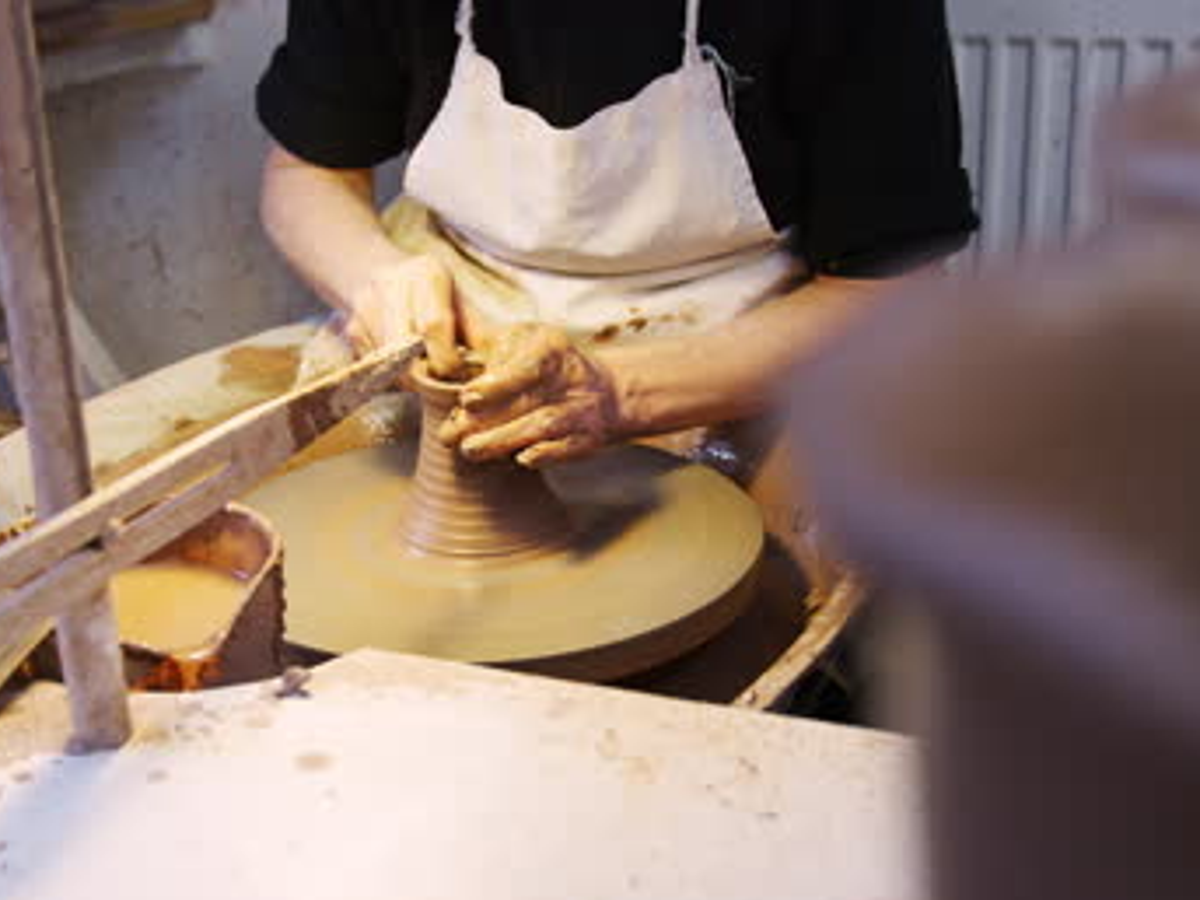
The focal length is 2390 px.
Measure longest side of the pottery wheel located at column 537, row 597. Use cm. About 36.1 centimetres
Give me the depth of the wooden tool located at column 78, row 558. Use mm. About 1282 millimetres
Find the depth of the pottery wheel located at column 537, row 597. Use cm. About 181.0 centimetres
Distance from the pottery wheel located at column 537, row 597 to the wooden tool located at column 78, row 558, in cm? About 58.9 centimetres
